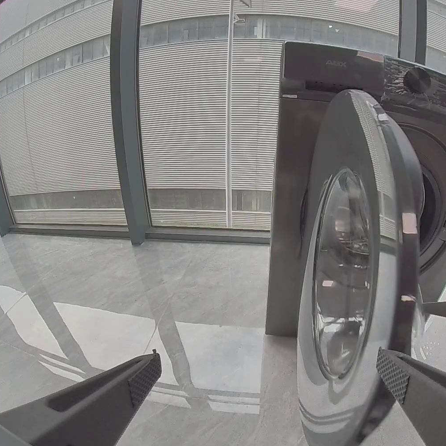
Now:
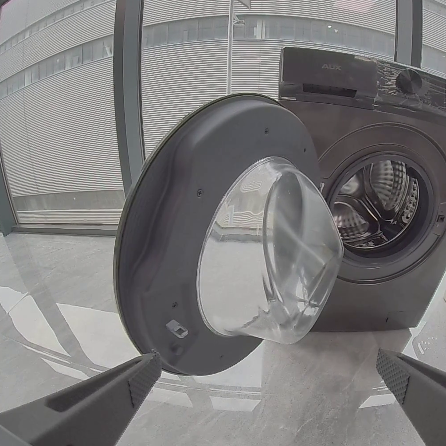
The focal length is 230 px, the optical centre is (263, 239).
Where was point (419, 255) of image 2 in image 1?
[424, 261]
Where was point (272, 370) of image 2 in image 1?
[272, 378]
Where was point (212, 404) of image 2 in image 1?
[211, 409]
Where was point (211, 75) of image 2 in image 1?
[211, 74]
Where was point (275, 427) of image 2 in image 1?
[274, 437]
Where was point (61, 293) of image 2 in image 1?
[58, 295]
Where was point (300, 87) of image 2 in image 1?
[302, 84]
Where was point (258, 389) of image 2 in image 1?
[257, 396]
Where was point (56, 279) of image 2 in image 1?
[53, 280]
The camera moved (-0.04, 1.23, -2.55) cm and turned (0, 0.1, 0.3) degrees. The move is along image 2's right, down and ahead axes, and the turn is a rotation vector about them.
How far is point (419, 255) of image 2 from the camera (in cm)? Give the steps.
In image 1: (424, 261)
Lens distortion: too large to triangulate
Estimated depth ~ 62.2 cm
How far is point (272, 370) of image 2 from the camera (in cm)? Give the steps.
In image 1: (272, 378)
Lens distortion: too large to triangulate
Estimated depth ~ 65.1 cm
